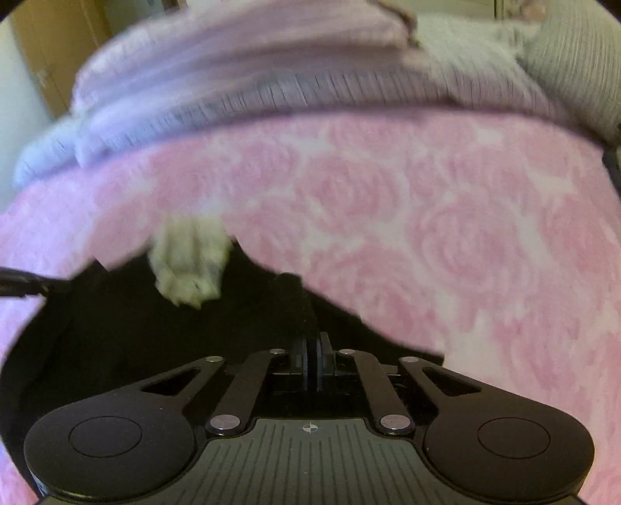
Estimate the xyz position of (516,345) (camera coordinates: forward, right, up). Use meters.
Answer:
(0.174, 0.157, -0.064)

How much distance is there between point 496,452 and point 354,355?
2.31 inches

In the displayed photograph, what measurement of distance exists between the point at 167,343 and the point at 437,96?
0.50 m

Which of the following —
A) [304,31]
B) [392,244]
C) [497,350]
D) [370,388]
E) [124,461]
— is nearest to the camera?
[124,461]

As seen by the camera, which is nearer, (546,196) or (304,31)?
(546,196)

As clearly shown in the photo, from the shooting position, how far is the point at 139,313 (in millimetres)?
200

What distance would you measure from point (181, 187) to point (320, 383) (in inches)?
14.71

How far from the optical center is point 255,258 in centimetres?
26.9

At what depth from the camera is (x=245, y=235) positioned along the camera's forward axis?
0.953 ft

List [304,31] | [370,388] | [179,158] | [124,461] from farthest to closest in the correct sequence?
[179,158]
[304,31]
[370,388]
[124,461]

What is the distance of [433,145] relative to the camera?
0.34 meters

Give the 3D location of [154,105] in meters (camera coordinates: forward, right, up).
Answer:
(0.442, -0.314, 0.314)

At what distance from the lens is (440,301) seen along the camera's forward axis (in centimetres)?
21.2

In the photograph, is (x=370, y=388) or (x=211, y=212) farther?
(x=211, y=212)

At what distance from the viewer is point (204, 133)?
469 millimetres

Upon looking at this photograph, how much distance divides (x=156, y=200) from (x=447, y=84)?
48.4cm

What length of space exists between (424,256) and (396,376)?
0.18 meters

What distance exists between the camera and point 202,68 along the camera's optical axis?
1.285 feet

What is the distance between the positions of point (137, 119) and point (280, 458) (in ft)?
2.14

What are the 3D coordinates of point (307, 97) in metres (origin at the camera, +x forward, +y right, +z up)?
(0.416, -0.008, 0.273)

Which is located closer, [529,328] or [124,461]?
[124,461]

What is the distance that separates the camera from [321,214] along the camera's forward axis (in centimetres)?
29.3

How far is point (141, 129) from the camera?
1.593 ft
